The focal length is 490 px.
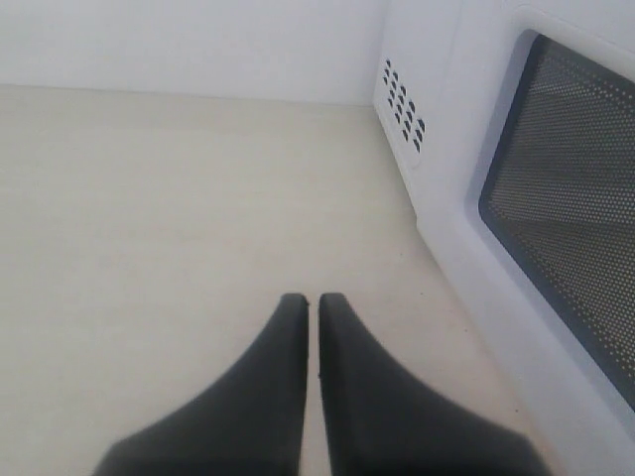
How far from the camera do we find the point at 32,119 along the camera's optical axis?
0.58m

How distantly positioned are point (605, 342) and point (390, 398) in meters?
0.23

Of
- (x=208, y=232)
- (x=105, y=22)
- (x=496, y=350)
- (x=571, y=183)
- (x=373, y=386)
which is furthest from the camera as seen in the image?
(x=105, y=22)

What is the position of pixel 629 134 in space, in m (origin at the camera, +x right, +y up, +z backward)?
(0.144, 0.037, -0.226)

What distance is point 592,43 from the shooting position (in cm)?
22.7

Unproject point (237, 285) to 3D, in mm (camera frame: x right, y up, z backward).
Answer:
(-61, -54, -382)

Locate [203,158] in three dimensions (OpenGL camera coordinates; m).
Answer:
(-0.123, 0.064, -0.541)

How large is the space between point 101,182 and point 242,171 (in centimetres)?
13.9

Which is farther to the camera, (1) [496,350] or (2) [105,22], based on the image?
(2) [105,22]

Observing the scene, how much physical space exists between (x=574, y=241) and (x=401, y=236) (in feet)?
0.64

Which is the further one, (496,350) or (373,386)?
(496,350)

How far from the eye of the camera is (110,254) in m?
0.40

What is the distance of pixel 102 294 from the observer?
1.191 feet

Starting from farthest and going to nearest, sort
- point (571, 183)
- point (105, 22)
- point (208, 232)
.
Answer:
point (105, 22) → point (208, 232) → point (571, 183)

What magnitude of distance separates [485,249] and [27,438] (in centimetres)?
29.9

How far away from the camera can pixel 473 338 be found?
35.7 cm

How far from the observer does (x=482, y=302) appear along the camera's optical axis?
0.34 meters

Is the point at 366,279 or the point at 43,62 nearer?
the point at 366,279

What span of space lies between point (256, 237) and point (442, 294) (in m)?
0.17

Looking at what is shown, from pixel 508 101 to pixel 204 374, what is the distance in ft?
0.85

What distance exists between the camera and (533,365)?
29.5 centimetres

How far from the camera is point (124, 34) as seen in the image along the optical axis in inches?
23.75

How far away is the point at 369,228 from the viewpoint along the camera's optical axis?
18.00 inches
